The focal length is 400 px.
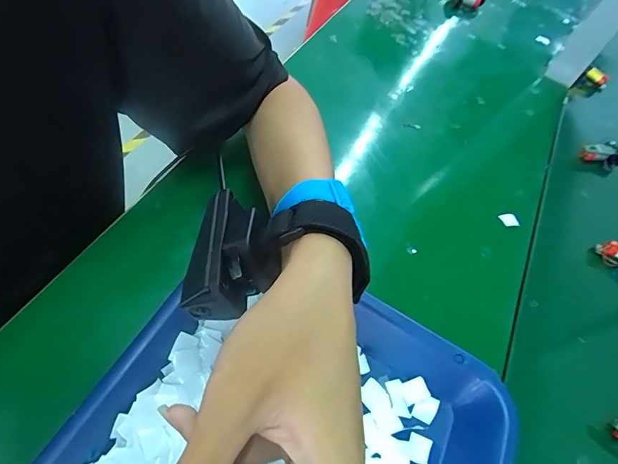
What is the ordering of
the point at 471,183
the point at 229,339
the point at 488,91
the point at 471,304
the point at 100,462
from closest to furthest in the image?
the point at 229,339
the point at 100,462
the point at 471,304
the point at 471,183
the point at 488,91

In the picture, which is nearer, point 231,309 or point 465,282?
point 231,309

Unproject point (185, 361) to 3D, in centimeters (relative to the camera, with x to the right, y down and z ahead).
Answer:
(-8.4, 8.8, 27.1)

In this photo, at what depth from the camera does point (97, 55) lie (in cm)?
22.0

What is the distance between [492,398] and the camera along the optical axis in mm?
305

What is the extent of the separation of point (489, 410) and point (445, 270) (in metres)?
0.134

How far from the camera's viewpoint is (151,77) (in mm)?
251

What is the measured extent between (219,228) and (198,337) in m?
0.107

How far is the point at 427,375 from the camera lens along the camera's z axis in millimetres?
318

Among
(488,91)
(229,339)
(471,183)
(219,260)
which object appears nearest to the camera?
(229,339)

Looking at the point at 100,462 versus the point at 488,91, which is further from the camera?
the point at 488,91

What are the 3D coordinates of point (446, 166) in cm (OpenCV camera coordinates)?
(15.7, -7.6, 48.0)

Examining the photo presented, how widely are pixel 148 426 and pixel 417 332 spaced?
0.200 m

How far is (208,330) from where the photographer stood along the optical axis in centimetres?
28.6

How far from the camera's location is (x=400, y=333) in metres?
0.316

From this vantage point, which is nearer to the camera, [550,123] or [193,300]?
[193,300]

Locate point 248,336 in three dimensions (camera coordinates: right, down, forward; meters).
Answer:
(-0.024, 0.041, 0.157)

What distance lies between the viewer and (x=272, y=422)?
15.4cm

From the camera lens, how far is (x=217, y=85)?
0.924 ft

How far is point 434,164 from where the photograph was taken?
486mm

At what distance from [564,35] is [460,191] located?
0.469m

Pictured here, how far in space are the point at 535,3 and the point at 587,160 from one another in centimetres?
42.7

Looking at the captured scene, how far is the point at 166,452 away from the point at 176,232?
164mm
